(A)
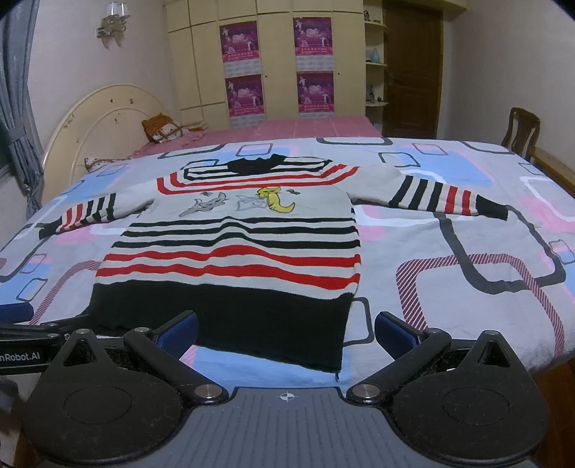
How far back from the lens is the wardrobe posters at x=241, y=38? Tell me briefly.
The wardrobe posters at x=241, y=38 sits about 205.7 centimetres away.
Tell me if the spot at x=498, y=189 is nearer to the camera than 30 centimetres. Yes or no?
no
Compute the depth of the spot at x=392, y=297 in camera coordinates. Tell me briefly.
The spot at x=392, y=297 sits about 29.7 centimetres away.
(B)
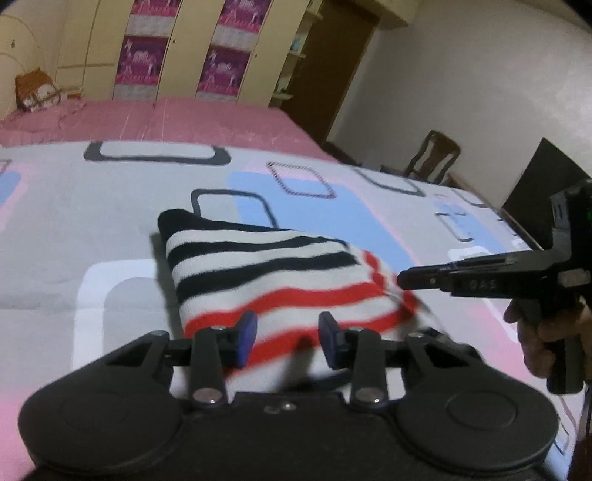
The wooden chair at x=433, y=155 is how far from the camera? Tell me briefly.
Close to 225.3 centimetres.
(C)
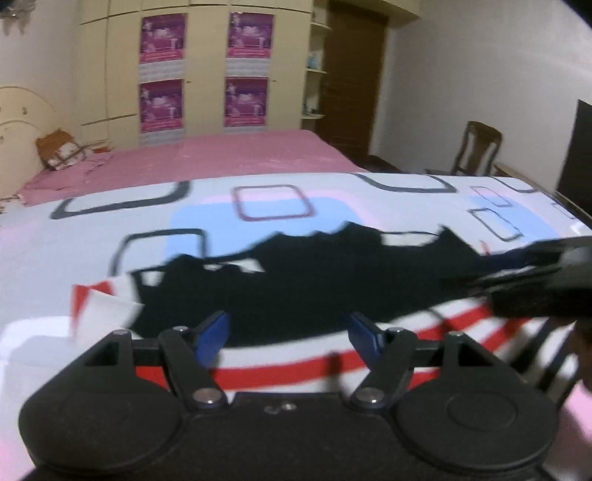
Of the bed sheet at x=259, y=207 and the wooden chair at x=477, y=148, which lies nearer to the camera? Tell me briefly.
The nearer one is the bed sheet.
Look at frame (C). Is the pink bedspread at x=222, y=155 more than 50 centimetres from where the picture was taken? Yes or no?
yes
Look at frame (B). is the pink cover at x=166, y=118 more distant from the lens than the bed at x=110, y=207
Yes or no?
yes
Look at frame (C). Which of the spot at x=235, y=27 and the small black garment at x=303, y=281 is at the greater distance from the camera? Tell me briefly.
Farther: the spot at x=235, y=27
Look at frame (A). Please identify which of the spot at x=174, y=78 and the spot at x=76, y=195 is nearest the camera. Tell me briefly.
The spot at x=76, y=195 sits closer.
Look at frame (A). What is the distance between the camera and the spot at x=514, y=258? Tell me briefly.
Roughly 32.0 centimetres.
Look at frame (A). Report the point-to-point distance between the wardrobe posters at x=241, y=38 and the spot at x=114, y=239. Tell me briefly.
About 265.3 centimetres apart.
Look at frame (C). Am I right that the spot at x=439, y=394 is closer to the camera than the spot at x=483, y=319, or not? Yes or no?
yes
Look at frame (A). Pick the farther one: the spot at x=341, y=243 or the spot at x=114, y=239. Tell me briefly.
I think the spot at x=114, y=239.
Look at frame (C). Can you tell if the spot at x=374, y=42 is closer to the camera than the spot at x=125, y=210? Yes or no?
no
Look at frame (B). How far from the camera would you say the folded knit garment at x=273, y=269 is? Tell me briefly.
Around 19.9 centimetres.
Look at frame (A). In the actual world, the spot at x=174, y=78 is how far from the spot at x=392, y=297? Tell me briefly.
Looks like 303.5 centimetres.
